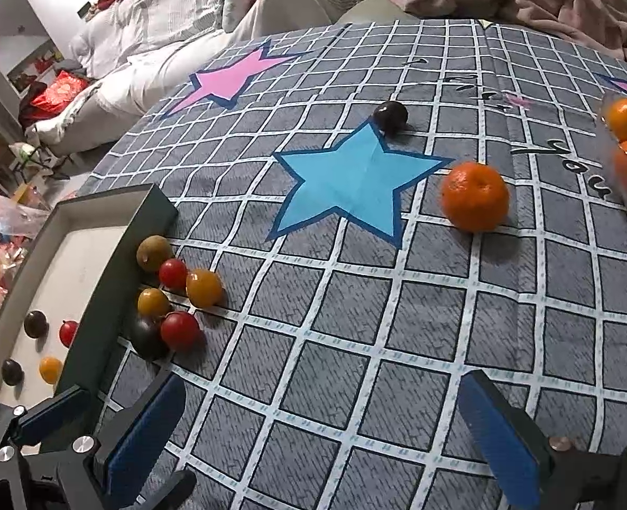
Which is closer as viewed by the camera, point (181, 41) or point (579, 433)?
point (579, 433)

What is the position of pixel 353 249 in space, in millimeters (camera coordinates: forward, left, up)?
(184, -23, 3)

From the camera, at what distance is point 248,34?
2.636ft

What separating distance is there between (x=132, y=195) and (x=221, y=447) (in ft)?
0.70

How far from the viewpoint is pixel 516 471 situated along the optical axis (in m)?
0.06

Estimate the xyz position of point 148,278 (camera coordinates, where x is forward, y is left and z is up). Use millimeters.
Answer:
(223, 125, -15)

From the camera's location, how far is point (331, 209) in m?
0.21

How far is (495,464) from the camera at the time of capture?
0.226ft

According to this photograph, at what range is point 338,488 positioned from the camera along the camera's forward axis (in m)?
0.12

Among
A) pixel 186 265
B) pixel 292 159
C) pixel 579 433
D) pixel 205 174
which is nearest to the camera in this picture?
pixel 579 433

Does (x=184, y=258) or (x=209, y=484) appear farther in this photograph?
(x=184, y=258)

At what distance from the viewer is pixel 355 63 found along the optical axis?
1.096 feet

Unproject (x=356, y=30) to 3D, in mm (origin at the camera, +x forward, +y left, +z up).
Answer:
(416, -64, 351)

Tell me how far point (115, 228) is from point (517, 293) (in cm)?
32.5

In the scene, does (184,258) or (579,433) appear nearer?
(579,433)

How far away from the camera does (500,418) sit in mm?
72

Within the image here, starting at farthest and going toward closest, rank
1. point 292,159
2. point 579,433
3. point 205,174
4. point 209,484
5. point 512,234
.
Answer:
point 205,174
point 292,159
point 512,234
point 209,484
point 579,433

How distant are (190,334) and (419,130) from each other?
0.22 m

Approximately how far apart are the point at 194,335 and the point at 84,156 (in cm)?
287.5

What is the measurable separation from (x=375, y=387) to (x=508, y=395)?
0.06 m

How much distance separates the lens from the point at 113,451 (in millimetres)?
60

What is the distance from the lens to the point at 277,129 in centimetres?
28.5

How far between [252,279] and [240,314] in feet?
0.07
